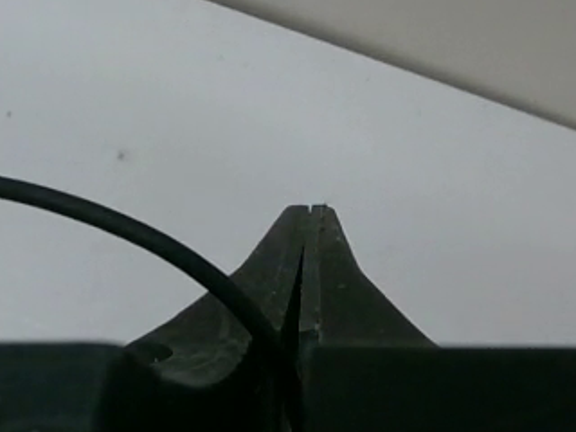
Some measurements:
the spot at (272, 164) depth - 481 mm.
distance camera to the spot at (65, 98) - 486 mm.
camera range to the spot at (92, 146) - 473 mm.
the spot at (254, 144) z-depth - 485 mm.
